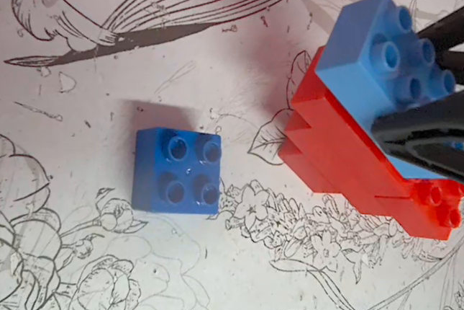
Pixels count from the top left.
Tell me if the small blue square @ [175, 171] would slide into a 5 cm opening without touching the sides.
Yes.

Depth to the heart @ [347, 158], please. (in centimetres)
21.4 cm from the camera.

